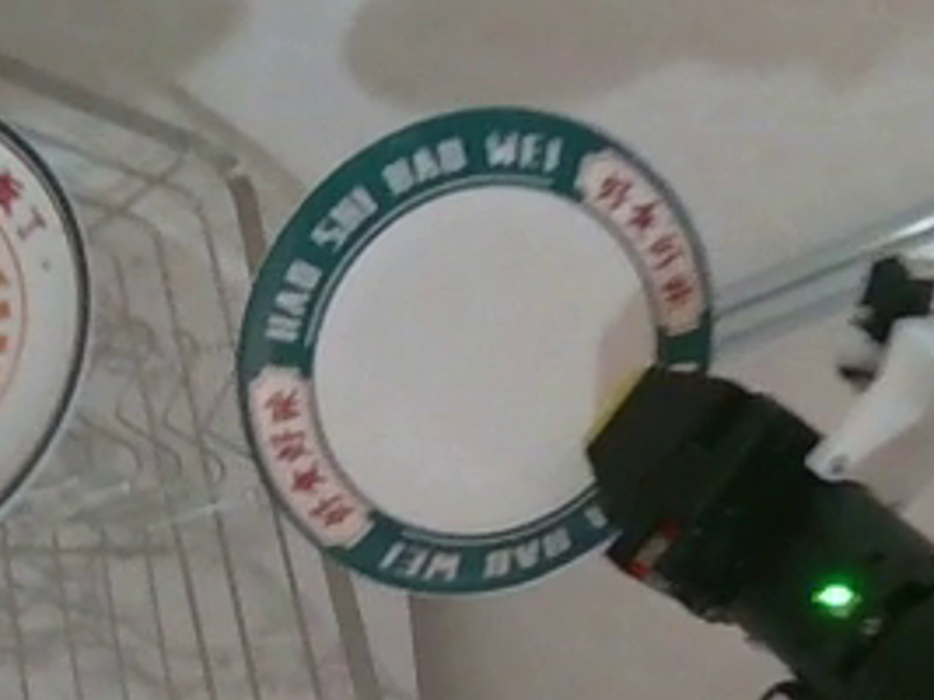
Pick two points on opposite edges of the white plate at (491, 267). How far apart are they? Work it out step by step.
Physical size ≈ 18.0 cm
Edge pixels: (342, 562), (590, 128)
Size in the image = √((590 − 342)² + (562 − 128)²) = 500 px
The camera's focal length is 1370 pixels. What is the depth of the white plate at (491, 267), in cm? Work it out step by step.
Distance = focal length × physical size ÷ size in the image = 1370 × 18.0 ÷ 500 = 49.3 cm
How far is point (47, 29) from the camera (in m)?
0.634
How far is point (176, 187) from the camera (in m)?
0.750
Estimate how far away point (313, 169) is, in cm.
75.4
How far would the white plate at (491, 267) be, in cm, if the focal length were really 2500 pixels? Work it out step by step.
Distance = focal length × physical size ÷ size in the image = 2500 × 18.0 ÷ 500 = 90.0 cm
